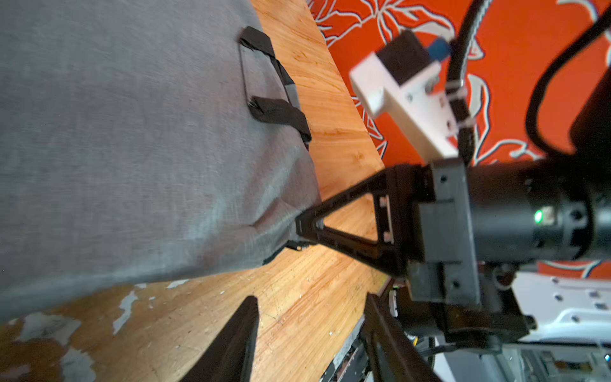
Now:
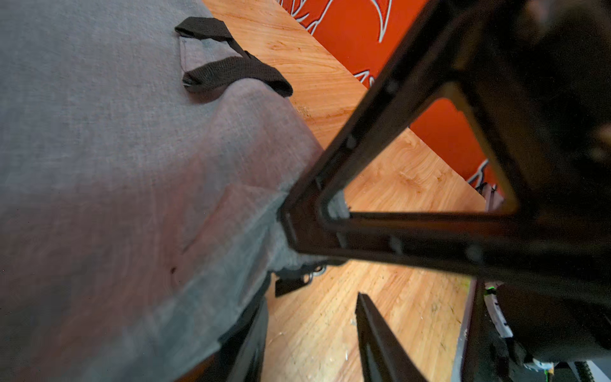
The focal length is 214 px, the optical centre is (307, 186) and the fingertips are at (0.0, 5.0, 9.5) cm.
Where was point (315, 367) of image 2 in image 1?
[282, 296]
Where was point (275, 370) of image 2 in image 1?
[261, 290]
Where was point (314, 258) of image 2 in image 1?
[305, 240]
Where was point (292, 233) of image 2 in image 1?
[300, 228]
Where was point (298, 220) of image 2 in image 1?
[303, 224]
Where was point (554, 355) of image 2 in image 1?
[415, 331]
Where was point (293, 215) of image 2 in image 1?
[302, 222]
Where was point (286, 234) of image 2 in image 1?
[296, 227]
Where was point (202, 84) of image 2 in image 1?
[263, 113]
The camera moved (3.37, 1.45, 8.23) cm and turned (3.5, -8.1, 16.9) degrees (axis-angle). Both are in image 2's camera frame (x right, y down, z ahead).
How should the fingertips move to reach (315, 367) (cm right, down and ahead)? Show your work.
In image 1: (282, 296)
Lens distortion: small
Corrected for the turn = (282, 296) rotated by (-3.5, 8.1, -16.9) degrees = (348, 312)
Parallax in y = 312 - 367 = -55 px
Pixels from centre = 312 - 186 = 126 px
Depth = (focal length * move down - pixels from centre * move ahead) / parallax = (214 * 1.45 - 126 * 8.23) / (-55) = (310.3 - 1036.98) / (-55) = -726.68 / (-55) = 13.2 cm
Right of the camera ~ 0.5 cm
Down from the camera ~ 10.5 cm
Offset = (right, down, depth) - fingertips = (0.5, 10.5, 13.2) - (0.0, 5.0, 9.5) = (0.5, 5.5, 3.7) cm
Between the fingers? no
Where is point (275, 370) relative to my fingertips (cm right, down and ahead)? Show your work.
In image 1: (261, 290)
Lens distortion: small
Corrected for the turn = (261, 290) rotated by (-3.5, 8.1, -16.9) degrees = (325, 310)
Parallax in y = 310 - 370 = -60 px
Pixels from centre = 310 - 186 = 124 px
Depth = (focal length * move down - pixels from centre * move ahead) / parallax = (214 * 1.45 - 124 * 8.23) / (-60) = (310.3 - 1020.52) / (-60) = -710.22 / (-60) = 11.8 cm
Right of the camera ~ -1.8 cm
Down from the camera ~ 9.5 cm
Offset = (right, down, depth) - fingertips = (-1.8, 9.5, 11.8) - (0.0, 5.0, 9.5) = (-1.8, 4.5, 2.3) cm
Between the fingers? no
